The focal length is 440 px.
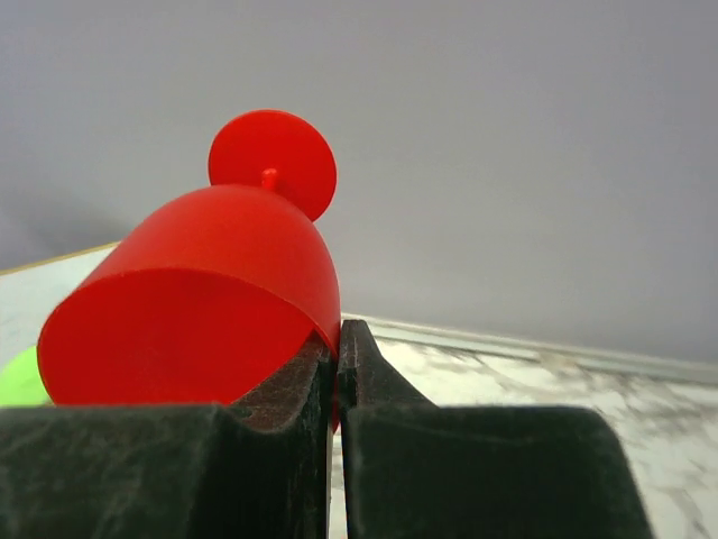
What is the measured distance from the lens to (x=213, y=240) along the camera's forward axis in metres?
0.123

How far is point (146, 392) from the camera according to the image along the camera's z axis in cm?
14.5

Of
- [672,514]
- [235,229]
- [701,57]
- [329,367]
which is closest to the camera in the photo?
[329,367]

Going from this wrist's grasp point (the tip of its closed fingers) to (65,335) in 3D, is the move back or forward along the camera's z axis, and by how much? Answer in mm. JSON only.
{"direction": "back", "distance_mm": 26}

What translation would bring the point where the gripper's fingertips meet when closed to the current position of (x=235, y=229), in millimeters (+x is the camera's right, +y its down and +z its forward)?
(-31, -31, -18)

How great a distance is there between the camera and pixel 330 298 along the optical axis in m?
0.141

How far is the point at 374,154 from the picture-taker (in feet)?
1.548

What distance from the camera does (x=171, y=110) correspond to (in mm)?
487

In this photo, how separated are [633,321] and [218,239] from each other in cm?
62.7

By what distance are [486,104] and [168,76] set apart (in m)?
0.320

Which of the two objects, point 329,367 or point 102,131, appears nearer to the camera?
point 329,367

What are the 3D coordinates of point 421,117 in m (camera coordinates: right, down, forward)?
(0.058, -0.147, 0.421)

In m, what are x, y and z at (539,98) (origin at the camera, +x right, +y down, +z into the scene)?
(0.154, -0.150, 0.379)

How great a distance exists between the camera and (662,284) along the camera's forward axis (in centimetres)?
52.5

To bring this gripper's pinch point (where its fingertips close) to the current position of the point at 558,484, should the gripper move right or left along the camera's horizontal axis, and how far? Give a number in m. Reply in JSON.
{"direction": "right", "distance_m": 0.021}

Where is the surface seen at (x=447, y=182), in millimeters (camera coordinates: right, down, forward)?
(93, -97, 479)

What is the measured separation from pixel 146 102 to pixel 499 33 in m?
0.376

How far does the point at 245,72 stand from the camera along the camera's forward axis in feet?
1.395

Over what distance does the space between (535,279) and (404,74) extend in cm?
31.9

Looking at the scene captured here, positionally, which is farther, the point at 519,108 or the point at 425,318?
the point at 425,318

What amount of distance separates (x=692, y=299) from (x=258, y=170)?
1.805ft

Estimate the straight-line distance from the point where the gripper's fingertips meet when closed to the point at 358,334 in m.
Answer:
0.024

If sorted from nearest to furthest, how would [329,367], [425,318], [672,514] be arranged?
[329,367] → [672,514] → [425,318]

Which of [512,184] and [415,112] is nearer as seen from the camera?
[415,112]

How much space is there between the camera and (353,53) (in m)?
0.384

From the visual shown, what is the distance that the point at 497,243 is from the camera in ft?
1.760

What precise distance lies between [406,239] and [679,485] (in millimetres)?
440
